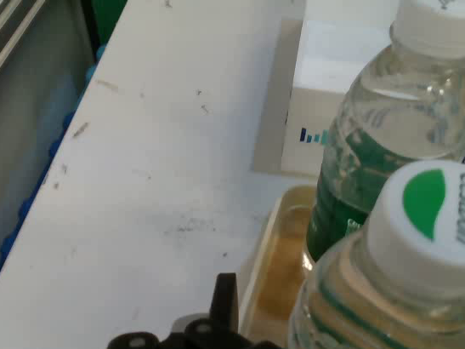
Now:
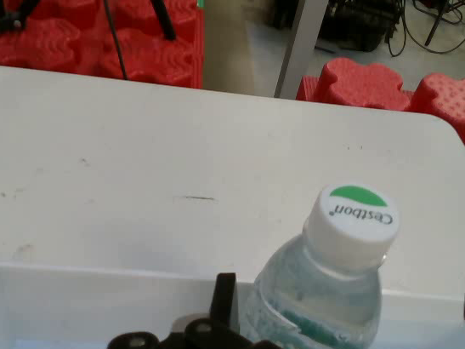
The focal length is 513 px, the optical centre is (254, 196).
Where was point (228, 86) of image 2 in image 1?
out of view
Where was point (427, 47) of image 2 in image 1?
out of view
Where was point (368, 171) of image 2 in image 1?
out of view
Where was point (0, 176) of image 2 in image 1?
out of view
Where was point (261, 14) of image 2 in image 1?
out of view
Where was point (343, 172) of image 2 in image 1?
out of view
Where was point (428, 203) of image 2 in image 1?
out of view
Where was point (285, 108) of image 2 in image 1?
out of view
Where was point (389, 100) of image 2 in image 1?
out of view
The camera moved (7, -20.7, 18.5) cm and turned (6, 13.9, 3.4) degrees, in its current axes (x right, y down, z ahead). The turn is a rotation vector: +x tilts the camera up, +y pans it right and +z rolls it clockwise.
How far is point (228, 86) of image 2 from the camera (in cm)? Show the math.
In image 1: out of view, so can't triangulate
Estimated depth ≈ 155.1 cm
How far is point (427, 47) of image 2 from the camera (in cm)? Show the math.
In image 1: out of view, so can't triangulate
Estimated depth ≈ 199.0 cm
